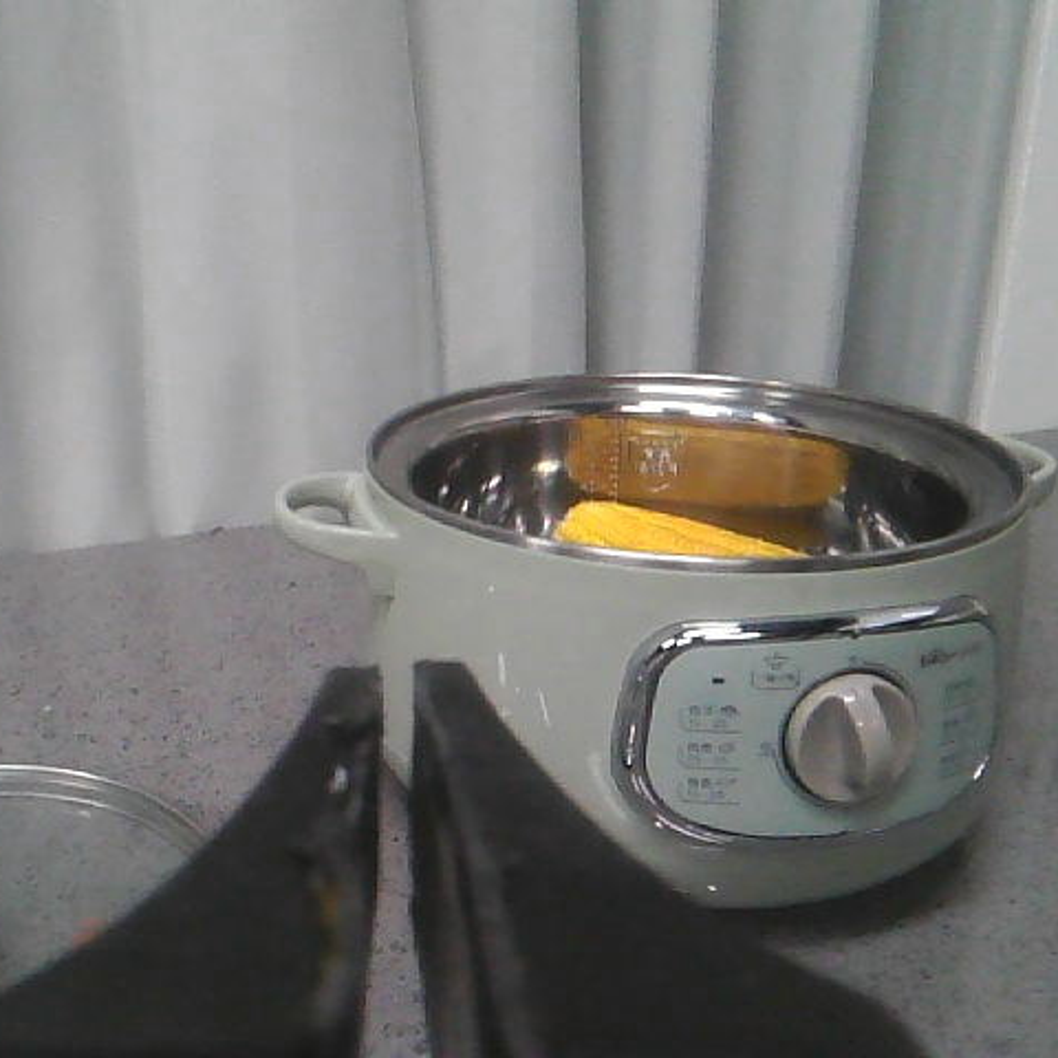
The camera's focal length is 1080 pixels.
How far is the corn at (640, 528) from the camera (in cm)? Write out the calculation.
True span ≈ 10.1 cm
Edges: (564, 519), (781, 545)
Apparent span = sqrt((781 - 564)^2 + (545 - 519)^2) = 219 px
Distance from the camera = focal length * true span / apparent span = 1080 * 10.1 / 219 = 49.8 cm
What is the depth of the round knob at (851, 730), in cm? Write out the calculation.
True span ≈ 4.0 cm
Edges: (851, 673), (851, 803)
Apparent span = 803 - 673 = 130 px
Distance from the camera = focal length * true span / apparent span = 1080 * 4.0 / 130 = 33.2 cm
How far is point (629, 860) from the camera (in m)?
0.075
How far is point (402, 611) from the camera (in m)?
0.380
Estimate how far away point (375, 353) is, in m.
0.696
